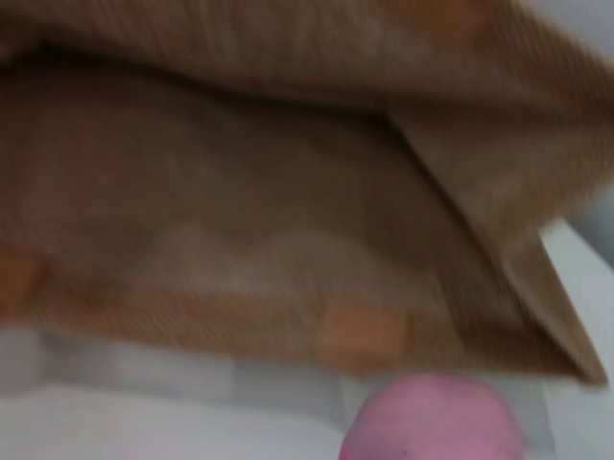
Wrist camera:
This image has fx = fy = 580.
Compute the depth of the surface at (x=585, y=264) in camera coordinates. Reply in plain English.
The surface at (x=585, y=264) sits 38.6cm from the camera.
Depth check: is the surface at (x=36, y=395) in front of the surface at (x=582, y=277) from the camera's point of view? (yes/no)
Yes.
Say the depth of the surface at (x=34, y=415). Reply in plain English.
From the viewpoint of this photo, the surface at (x=34, y=415) is 25.5cm away.
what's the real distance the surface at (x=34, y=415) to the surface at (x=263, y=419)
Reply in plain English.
In the real scene, the surface at (x=34, y=415) and the surface at (x=263, y=419) are separated by 10.1cm, point to point.
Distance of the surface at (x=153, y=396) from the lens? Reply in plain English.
From where the picture was taken, the surface at (x=153, y=396) is about 27.3cm away.
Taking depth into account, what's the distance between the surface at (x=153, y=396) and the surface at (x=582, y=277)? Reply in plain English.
Between the surface at (x=153, y=396) and the surface at (x=582, y=277), the distance is 27.4cm.
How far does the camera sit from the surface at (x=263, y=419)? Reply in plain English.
The z-distance from the camera to the surface at (x=263, y=419) is 28.2cm.
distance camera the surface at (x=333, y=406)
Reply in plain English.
As far as I can tell, the surface at (x=333, y=406) is 28.9cm from the camera.
